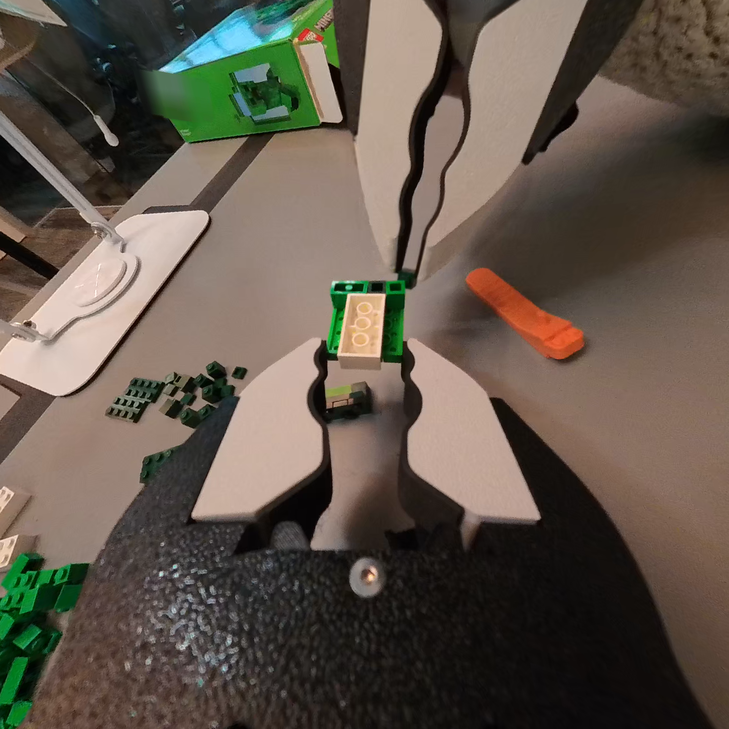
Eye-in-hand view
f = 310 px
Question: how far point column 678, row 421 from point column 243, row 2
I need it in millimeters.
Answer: around 4187 millimeters

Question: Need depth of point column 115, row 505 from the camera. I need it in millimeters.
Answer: around 185 millimeters

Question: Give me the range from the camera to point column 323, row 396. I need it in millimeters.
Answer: around 105 millimeters

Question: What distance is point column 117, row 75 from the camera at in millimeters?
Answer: around 2222 millimeters

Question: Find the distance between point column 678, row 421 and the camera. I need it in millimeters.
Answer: around 124 millimeters

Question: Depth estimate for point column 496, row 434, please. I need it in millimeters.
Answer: around 81 millimeters

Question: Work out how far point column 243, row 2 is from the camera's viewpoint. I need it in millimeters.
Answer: around 2635 millimeters

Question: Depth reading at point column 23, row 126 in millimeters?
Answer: around 2437 millimeters

